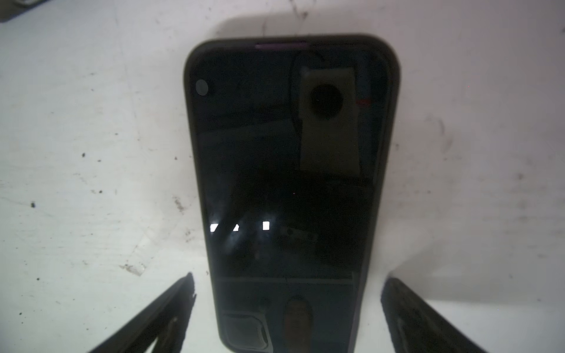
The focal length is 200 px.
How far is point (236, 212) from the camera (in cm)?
8.9
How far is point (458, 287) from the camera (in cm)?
8.9
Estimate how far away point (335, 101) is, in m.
0.071
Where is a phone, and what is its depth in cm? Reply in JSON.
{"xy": [285, 289], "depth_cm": 9.7}
